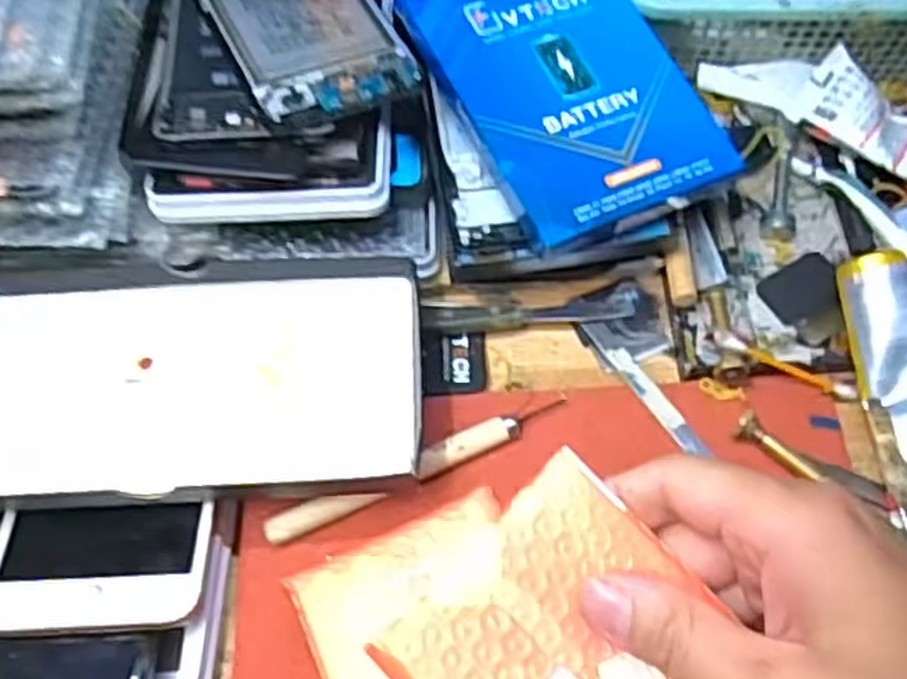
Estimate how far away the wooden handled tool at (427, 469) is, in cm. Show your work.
Opposite edges: (264, 537), (565, 401)
True size parallel to the image plane ~ 13.6 cm
Size in pixels = sqrt((565 - 264)**2 + (537 - 401)**2) = 330 px
Focal length ~ 870 px
Distance = focal length * true size / size in pixels = 870 * 13.6 / 330 = 35.9 cm
